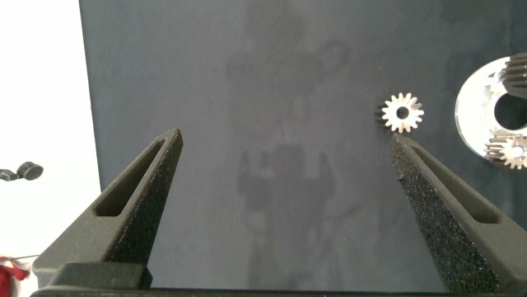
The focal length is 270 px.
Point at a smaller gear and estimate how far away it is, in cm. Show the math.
Location: (401, 112)
Edge pixels: (383, 119), (419, 107)
Size in pixels = √((419 − 383)² + (119 − 107)²) = 38 px
True size ≈ 4.6 cm
Depth = focal length × true size ÷ size in pixels = 270 × 4.6 ÷ 38 = 32.7 cm
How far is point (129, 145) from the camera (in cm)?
39.8
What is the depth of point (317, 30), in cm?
36.8
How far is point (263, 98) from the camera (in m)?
0.379
